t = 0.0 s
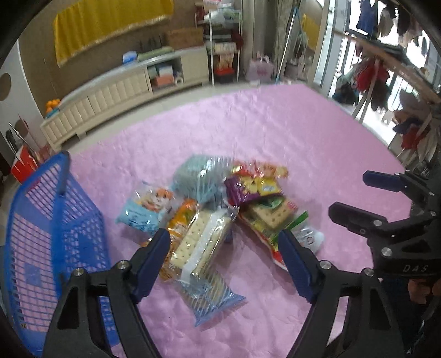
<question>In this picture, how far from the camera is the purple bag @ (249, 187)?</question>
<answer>21.8 centimetres.</answer>
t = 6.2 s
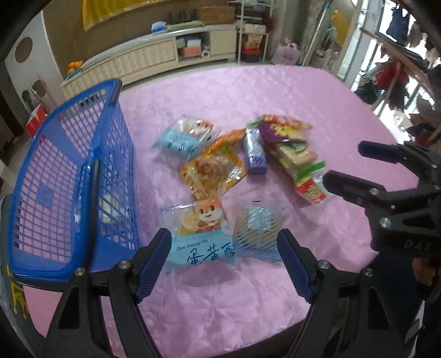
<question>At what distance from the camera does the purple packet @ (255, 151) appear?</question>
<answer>22.9 centimetres.</answer>
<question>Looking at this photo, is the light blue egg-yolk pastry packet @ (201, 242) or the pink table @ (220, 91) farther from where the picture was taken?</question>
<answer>The pink table.</answer>
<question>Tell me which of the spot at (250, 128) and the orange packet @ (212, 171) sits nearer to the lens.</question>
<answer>The orange packet @ (212, 171).</answer>
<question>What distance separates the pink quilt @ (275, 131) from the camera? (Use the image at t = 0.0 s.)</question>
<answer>33.3 centimetres.</answer>
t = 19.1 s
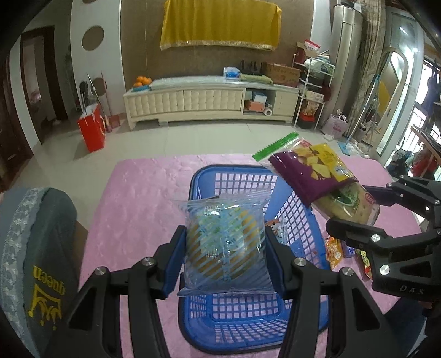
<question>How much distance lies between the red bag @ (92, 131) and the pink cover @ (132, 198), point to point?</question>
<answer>120.3 centimetres.</answer>
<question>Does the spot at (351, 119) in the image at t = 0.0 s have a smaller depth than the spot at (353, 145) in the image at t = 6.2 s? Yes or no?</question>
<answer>No.</answer>
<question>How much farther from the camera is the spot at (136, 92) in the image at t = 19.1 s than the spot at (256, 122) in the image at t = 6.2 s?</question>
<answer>93.3 centimetres.</answer>
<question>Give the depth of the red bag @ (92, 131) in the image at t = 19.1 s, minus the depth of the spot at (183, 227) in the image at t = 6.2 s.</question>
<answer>88.6 centimetres.</answer>
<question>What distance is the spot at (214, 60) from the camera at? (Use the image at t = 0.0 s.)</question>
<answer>124.2 centimetres.</answer>
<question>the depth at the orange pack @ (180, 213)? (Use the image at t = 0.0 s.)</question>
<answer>20.7 centimetres.</answer>
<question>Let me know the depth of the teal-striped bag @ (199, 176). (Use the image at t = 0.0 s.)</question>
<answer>20.6 centimetres.</answer>
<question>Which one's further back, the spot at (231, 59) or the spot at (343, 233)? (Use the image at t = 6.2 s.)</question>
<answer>The spot at (231, 59).</answer>
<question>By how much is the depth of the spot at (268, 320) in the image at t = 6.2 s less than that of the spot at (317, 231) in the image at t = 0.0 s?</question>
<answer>6.1 centimetres.</answer>
